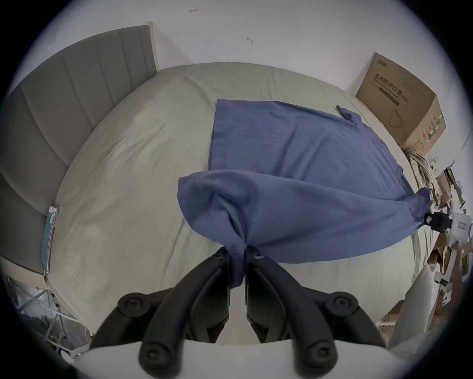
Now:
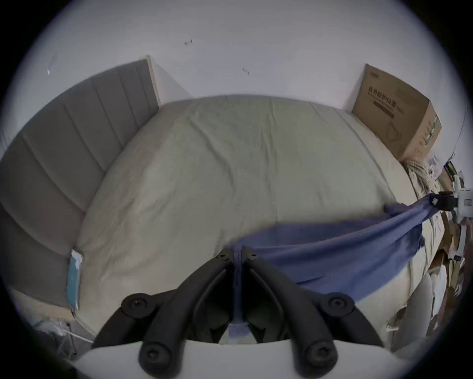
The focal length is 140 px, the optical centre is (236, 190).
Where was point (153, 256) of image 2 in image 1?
[122, 197]
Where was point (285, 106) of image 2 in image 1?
[288, 76]
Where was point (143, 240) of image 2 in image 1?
[116, 181]
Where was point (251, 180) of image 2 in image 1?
[246, 123]
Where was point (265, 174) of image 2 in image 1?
[262, 120]
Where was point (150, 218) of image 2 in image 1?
[129, 158]
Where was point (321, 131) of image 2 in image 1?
[324, 100]
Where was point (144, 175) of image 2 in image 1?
[131, 122]
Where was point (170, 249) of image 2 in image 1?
[143, 188]
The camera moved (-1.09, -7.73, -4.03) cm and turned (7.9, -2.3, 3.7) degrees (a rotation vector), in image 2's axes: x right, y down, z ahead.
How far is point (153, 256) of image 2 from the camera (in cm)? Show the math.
Match in image 1: (122, 197)
Lens distortion: too large to triangulate
Estimated depth ≈ 21.3 cm
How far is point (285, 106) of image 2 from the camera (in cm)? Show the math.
Match in image 1: (288, 76)
Lens distortion: too large to triangulate
Estimated depth ≈ 64.5 cm
